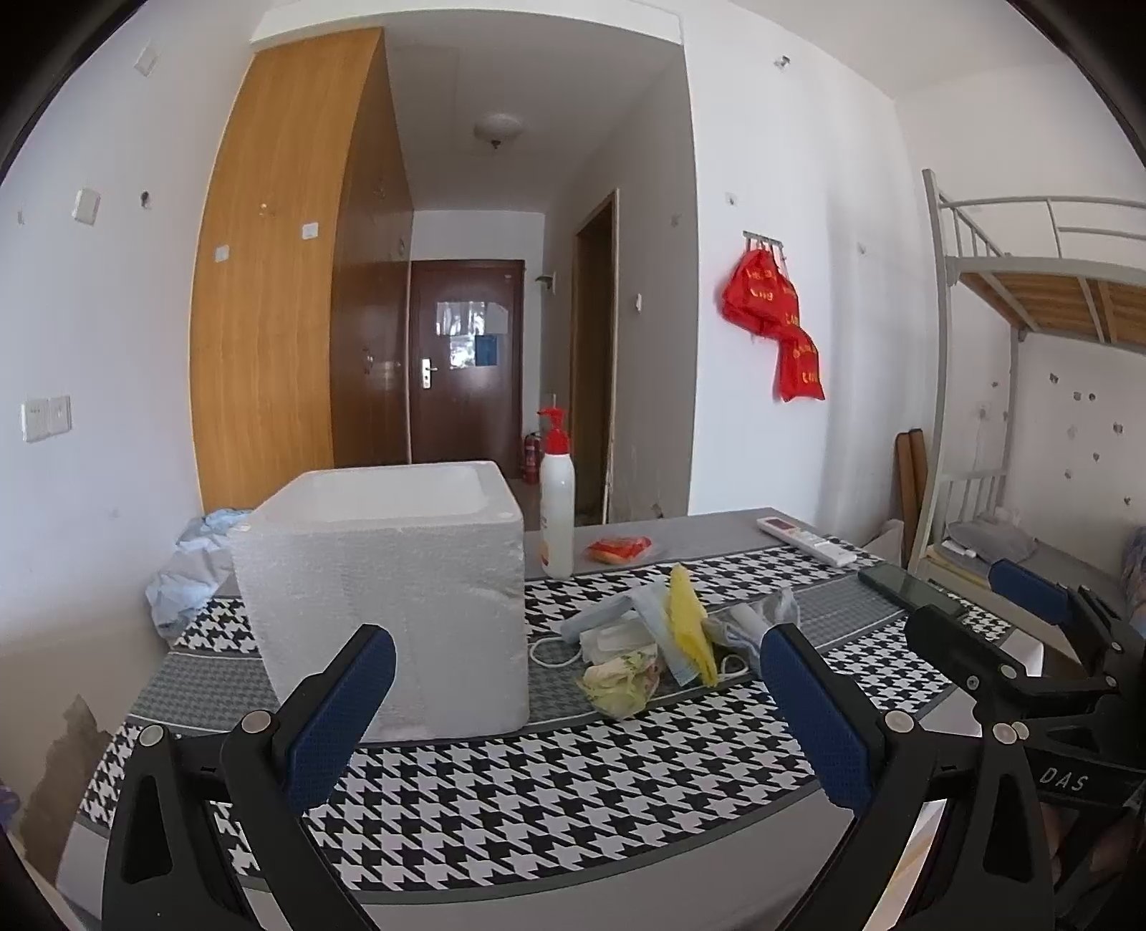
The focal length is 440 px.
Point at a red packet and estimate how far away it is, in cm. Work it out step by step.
Position in the image: (621, 548)
Edge pixels: (587, 553), (649, 549)
Size in pixels = √((649 − 587)² + (553 − 549)²) = 62 px
Actual size ≈ 8.1 cm
Distance from the camera = focal length × actual size ÷ size in pixels = 440 × 8.1 ÷ 62 = 57.5 cm
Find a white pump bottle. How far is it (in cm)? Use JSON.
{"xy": [558, 515], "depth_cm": 50.0}
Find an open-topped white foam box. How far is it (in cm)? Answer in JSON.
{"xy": [380, 593], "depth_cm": 22.5}
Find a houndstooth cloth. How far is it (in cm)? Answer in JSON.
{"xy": [573, 803], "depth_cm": 22.0}
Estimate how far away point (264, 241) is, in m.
1.034
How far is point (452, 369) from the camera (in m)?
3.682
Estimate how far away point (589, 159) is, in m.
2.310
